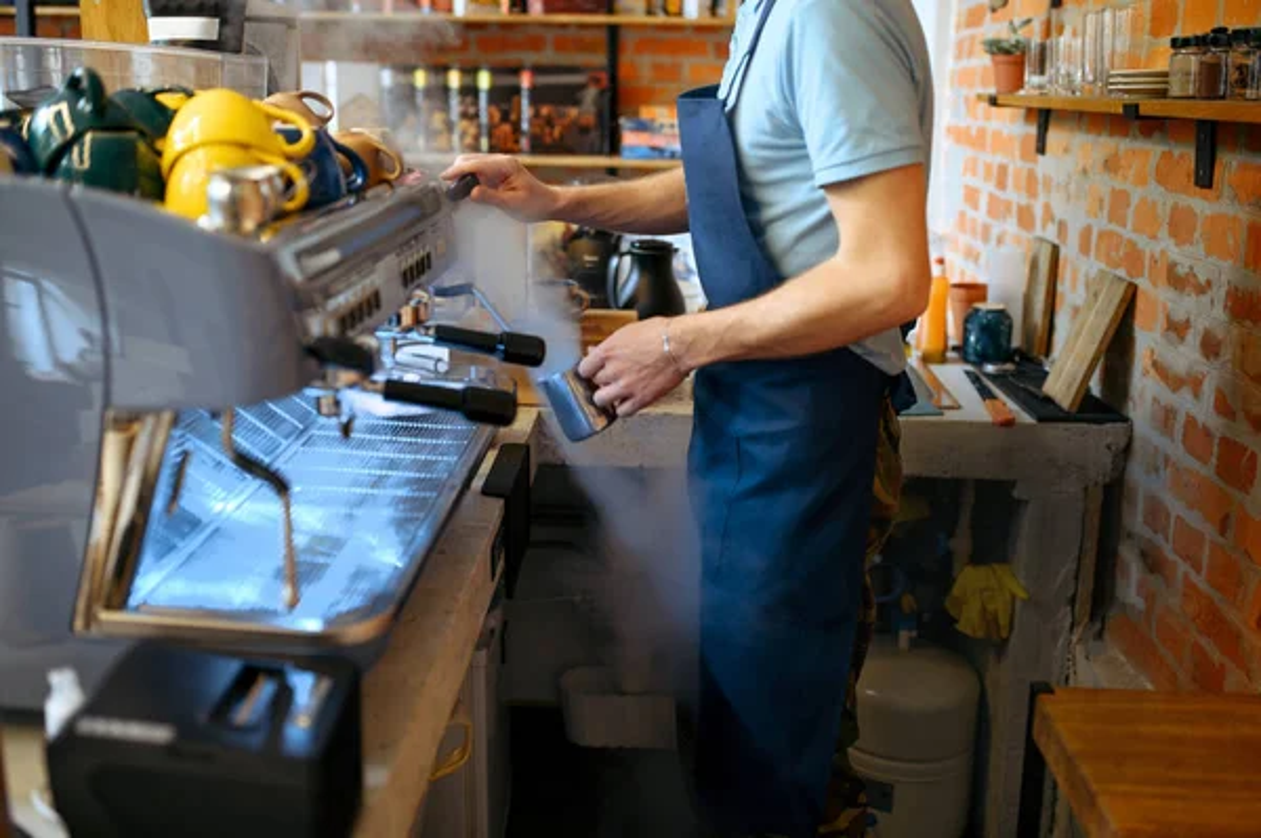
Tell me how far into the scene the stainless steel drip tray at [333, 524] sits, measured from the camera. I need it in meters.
Approximately 2.86 metres
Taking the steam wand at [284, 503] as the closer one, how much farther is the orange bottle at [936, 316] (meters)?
Approximately 1.92 metres
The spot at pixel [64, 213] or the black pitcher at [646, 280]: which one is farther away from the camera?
The black pitcher at [646, 280]
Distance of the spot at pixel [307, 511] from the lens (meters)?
Approximately 2.90 metres
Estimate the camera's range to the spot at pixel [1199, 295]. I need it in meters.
Approximately 3.62 metres
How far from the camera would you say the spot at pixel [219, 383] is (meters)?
Approximately 2.44 metres
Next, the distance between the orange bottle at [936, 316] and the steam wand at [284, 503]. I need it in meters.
Approximately 2.30 metres
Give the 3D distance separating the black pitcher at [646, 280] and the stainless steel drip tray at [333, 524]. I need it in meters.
Approximately 1.46 metres
